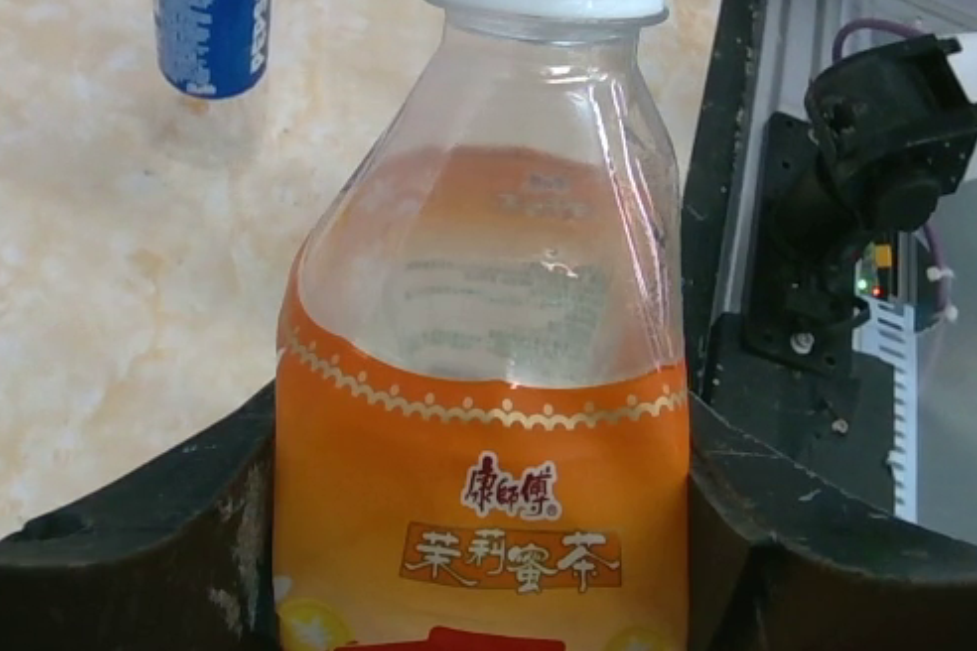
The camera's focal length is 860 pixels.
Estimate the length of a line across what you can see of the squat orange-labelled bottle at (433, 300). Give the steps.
Physical size ≈ 4.7 cm
Edge pixels: (286, 300), (678, 300)
Size in pixels = 678 − 286 = 392 px
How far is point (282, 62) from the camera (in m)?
0.540
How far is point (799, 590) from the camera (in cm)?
6.2
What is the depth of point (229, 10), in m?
0.388
